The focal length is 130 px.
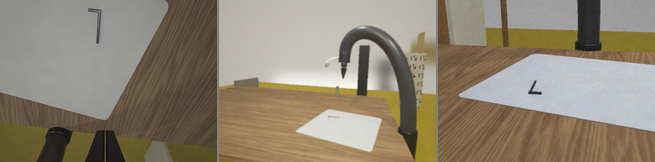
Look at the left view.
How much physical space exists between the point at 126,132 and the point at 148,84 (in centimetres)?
21.5

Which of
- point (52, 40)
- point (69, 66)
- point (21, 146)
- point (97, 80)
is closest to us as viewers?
point (52, 40)

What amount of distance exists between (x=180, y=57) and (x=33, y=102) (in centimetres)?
44.3

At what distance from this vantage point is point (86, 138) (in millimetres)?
1490

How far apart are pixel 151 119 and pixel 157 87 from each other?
0.13m

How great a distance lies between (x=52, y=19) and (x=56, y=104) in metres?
0.24

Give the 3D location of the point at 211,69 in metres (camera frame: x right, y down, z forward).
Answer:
(0.275, -0.030, 0.346)

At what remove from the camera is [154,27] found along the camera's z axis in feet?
0.95

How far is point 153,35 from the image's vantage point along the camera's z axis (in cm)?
29.9

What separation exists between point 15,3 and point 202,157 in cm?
234.3

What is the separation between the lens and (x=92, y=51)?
1.041ft

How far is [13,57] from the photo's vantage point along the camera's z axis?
1.063 ft

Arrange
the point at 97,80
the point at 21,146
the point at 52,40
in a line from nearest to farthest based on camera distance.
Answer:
the point at 52,40 < the point at 97,80 < the point at 21,146

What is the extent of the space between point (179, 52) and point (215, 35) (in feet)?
0.27

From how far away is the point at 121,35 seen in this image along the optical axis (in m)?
0.30

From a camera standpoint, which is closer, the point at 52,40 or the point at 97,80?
the point at 52,40

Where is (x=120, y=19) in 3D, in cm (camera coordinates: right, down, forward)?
(2.7, -13.4, 28.1)

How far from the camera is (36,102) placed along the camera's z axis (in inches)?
15.76

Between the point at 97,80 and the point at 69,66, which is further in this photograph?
the point at 97,80

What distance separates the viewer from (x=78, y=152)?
163.7 cm

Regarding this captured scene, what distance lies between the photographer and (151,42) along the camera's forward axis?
30.8cm

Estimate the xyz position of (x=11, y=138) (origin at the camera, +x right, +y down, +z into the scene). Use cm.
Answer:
(-113.2, 67.5, 148.4)
